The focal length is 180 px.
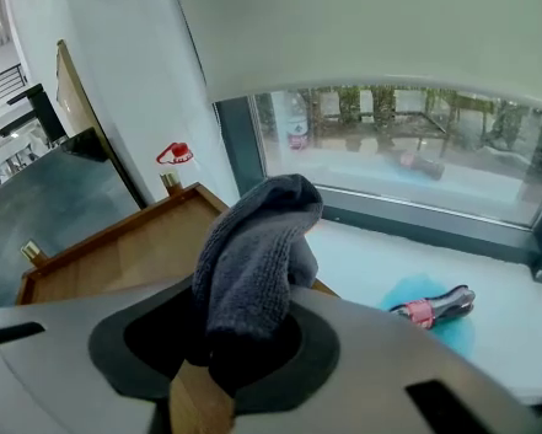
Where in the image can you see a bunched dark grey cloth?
[253, 245]

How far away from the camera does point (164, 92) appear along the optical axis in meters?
0.269

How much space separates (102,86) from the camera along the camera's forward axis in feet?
0.553

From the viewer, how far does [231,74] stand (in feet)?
0.934

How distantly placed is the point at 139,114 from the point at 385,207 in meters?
0.613

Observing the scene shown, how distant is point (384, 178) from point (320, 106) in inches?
12.49

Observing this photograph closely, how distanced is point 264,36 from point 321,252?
0.471 meters

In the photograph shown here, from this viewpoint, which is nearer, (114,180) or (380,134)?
(114,180)

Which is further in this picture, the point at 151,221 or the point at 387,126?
the point at 387,126

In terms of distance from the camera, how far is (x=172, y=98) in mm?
291

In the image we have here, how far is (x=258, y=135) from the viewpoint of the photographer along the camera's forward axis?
543mm

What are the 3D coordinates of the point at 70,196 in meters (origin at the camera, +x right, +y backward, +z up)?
(-0.305, -0.180, 0.019)

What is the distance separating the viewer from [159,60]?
23.2 cm

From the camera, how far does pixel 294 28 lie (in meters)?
0.193

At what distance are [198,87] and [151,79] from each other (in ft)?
0.389

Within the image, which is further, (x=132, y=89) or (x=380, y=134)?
(x=380, y=134)

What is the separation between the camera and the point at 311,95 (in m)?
0.556

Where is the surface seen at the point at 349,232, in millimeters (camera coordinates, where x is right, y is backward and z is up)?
(210, -503, -45)
